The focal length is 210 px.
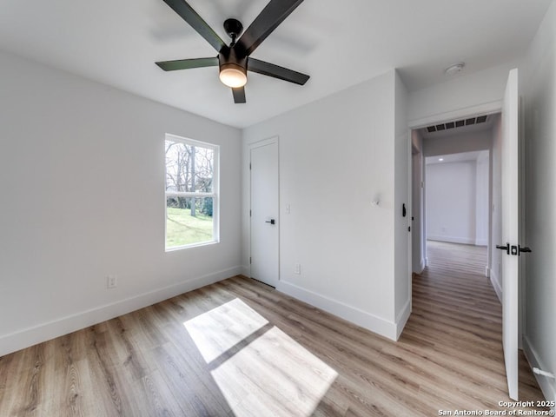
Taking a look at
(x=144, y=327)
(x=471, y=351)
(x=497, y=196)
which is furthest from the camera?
(x=497, y=196)

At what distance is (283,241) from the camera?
3.03 metres

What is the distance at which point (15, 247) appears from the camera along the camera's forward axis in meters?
1.83

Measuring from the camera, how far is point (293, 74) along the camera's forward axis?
1632 mm

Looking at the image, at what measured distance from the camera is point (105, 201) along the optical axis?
7.52 ft

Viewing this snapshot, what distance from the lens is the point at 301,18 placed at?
4.74ft

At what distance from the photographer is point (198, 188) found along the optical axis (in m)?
3.19

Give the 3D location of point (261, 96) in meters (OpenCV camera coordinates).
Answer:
(-0.19, -1.32, 2.50)

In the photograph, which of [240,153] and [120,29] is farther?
[240,153]

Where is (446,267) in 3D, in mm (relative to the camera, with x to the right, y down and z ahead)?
(3287, 1147, 4145)

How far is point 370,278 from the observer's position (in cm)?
216

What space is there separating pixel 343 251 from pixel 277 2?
213 centimetres

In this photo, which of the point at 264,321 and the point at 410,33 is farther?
the point at 264,321

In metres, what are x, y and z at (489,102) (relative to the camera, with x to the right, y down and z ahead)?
(1.95, -0.97, 1.95)

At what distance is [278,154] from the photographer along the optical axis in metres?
3.06

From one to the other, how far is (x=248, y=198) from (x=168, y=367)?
241 cm

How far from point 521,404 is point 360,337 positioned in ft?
3.34

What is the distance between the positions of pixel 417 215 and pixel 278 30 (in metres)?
3.61

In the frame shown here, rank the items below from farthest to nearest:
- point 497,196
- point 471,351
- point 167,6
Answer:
point 497,196, point 471,351, point 167,6

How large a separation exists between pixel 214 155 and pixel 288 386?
304 centimetres

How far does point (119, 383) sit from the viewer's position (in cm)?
151

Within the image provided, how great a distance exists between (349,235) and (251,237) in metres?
1.74

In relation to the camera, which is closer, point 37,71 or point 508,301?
point 508,301
